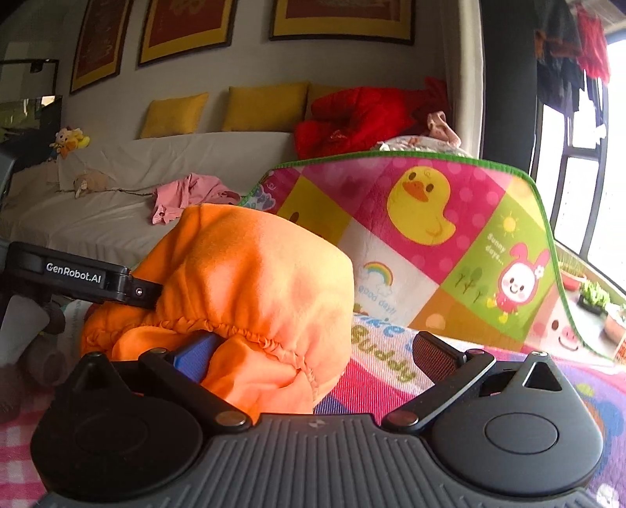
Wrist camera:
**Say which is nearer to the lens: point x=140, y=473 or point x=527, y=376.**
Point x=140, y=473 sits closer.

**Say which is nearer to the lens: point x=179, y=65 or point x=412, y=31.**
Point x=412, y=31 sits closer.

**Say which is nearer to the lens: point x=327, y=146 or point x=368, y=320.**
Point x=368, y=320 sits closer.

